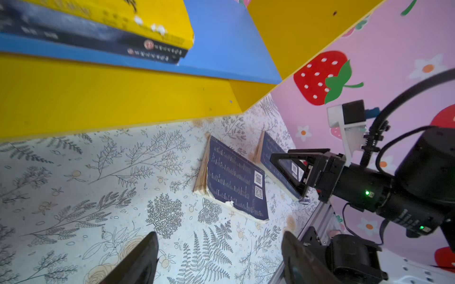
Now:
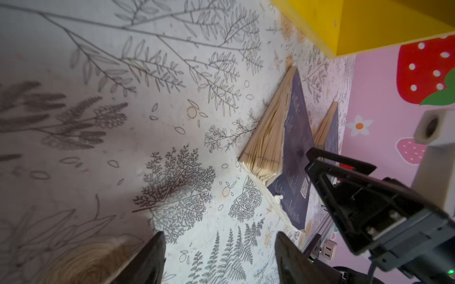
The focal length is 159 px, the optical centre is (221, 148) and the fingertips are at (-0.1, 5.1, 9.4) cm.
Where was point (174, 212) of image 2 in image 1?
[164, 223]
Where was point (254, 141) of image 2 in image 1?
[198, 179]
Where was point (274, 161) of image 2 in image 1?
[205, 184]
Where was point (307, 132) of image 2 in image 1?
[240, 159]
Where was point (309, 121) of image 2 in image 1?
[239, 153]
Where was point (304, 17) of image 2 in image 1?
[205, 114]
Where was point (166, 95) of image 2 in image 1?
[148, 178]
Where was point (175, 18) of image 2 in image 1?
[144, 154]
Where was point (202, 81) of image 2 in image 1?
[161, 167]
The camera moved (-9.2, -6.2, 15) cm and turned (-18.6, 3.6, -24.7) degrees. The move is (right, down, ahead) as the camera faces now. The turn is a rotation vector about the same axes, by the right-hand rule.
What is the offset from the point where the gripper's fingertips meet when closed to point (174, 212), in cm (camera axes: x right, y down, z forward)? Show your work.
Match in image 1: (164, 223)
Lens distortion: small, but non-square pixels can throw off triangulation
Depth: about 10.8 cm
Right of the camera: about -3.2 cm
Down from the camera: about 4.1 cm
From the fingertips = (right, down, depth) - fingertips = (-3.2, 4.1, 10.8) - (-0.1, 5.1, 9.4) = (-3.1, -1.0, 1.4) cm
Would closing now pinch that exact spot? no
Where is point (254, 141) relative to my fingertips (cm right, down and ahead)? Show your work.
Match in image 1: (198, 179)
Lens distortion: small
Without the rotation = (198, 179) rotated by (18.6, -3.6, 24.7) degrees = (188, 114)
Shift in x = 188 - 254 = -66 px
Pixels from centre = 188 - 221 = -33 px
Depth = (focal length * move right - pixels from centre * move ahead) / shift = (159 * (-9.2) - (-33) * 15) / (-66) = (-1462.8 - (-495)) / (-66) = -967.8 / (-66) = 14.7 cm
Right of the camera = (x - centre x) * depth / focal length = (254 - 221) * 14.7 / 159 = 3.1 cm
Down from the camera = (y - centre y) * depth / focal length = (141 - 148) * 14.7 / 159 = -0.6 cm
From the fingertips = (right, down, depth) - fingertips = (3.1, -0.6, 14.7) - (-0.1, 5.1, 9.4) = (3.2, -5.7, 5.3) cm
Would closing now pinch that exact spot? no
